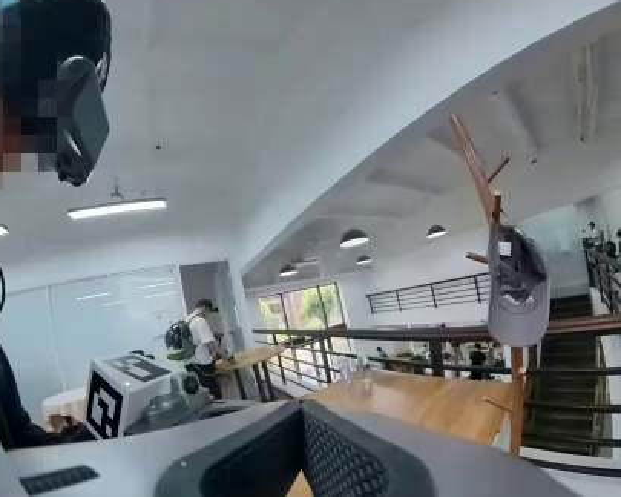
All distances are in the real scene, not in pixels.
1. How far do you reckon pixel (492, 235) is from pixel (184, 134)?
Roughly 341 cm
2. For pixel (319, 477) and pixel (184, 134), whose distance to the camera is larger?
Pixel (184, 134)
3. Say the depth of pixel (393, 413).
Roughly 85 cm
